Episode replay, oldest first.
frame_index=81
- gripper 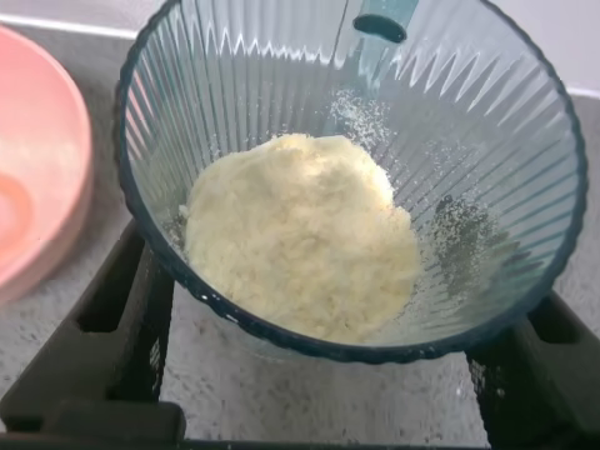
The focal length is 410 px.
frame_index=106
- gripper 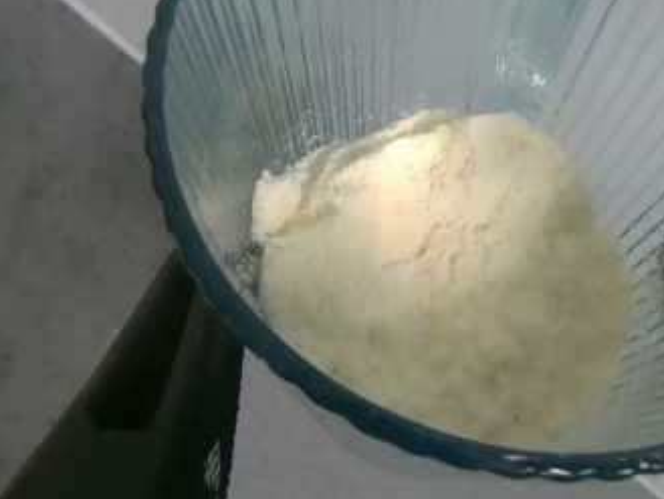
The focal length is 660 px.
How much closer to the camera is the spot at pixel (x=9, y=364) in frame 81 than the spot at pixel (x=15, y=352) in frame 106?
5.4 cm.
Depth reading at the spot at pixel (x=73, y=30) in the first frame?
27.7 cm.
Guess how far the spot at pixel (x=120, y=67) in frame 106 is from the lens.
29.8 cm.
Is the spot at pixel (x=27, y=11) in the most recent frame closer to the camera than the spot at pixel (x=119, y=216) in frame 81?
No.
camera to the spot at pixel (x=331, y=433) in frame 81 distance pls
21.4 cm.
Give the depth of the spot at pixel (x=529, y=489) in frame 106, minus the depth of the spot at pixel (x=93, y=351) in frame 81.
43.0 cm.
